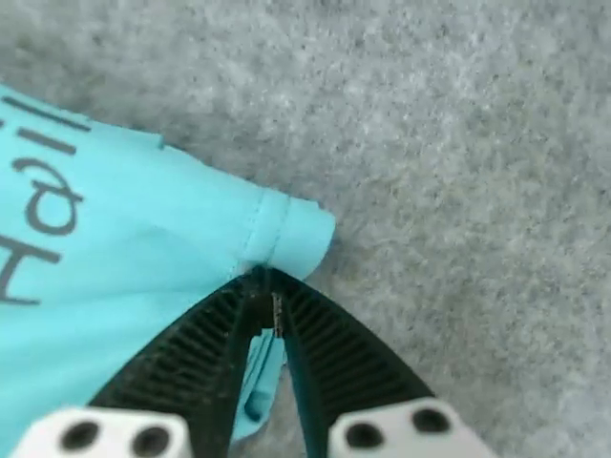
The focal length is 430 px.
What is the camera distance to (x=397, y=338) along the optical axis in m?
0.15

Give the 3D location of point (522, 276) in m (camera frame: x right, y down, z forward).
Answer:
(0.075, 0.018, 0.146)

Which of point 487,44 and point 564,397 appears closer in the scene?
point 487,44

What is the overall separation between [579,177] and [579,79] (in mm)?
31

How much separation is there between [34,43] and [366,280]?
0.11 meters

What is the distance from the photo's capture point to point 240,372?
4.06 inches

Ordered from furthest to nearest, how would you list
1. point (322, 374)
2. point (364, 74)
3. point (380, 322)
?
point (380, 322)
point (364, 74)
point (322, 374)

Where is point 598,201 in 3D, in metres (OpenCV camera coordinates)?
(0.098, -0.007, 0.143)

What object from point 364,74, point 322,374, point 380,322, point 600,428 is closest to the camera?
point 322,374

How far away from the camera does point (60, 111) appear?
11.3 cm

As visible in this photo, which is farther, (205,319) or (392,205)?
(392,205)

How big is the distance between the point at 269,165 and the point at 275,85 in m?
0.02

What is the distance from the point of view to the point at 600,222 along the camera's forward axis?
0.14 metres

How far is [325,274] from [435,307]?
40mm

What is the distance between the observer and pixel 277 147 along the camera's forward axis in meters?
0.12

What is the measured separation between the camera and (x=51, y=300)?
0.407 feet

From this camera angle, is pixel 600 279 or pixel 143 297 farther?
pixel 600 279

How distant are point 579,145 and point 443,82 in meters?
0.05

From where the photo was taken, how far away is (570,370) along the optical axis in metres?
0.16

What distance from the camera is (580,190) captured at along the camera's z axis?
0.14 metres

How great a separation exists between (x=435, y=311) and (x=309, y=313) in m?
0.05

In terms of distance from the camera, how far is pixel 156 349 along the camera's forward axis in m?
0.10

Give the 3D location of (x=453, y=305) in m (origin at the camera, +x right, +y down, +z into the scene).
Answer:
(0.051, 0.028, 0.145)
